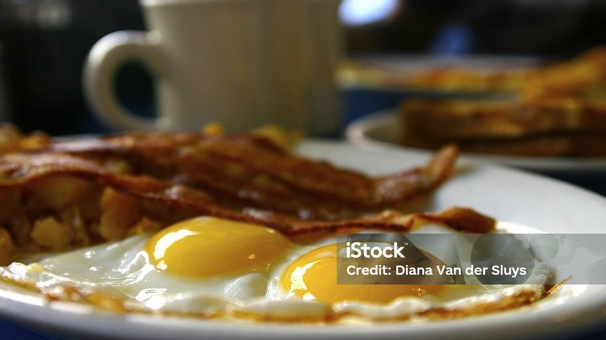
1. What's the as-the-crow-flies distance from the white coffee mug at pixel (227,60) to the mug handle at pixel (107,72)? A rough figure will do. Reply in plain English.
5 cm or so.
2. What's the as-the-crow-flies distance from the egg white at pixel (226,293) to the fried egg at pixel (244,276)? A rough figure will do. Reply in plain English.
1 cm or so.
3. I need the width of the mug handle at pixel (107,72). A rough figure will do. Reply in plain English.
Best guess: 3 cm.
4. If you measured the egg yolk at pixel (325,286) with a tape, what would you get along its longest side? A rough figure will do. Reply in plain English.
Around 4 cm long.
